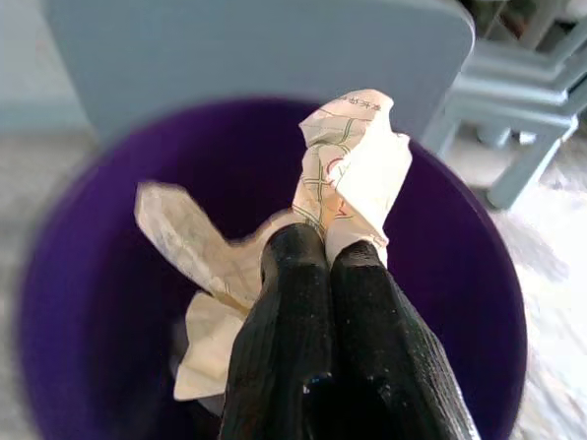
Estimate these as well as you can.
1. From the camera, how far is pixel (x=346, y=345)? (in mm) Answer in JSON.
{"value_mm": 61}
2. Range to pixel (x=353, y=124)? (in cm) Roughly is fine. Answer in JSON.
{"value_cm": 11}
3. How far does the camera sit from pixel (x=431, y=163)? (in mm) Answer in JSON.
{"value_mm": 300}
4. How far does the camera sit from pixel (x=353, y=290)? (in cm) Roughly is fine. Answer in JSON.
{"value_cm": 7}
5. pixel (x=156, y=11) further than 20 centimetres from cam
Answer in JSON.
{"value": true}
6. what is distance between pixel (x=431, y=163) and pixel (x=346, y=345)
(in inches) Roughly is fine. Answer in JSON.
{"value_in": 10}
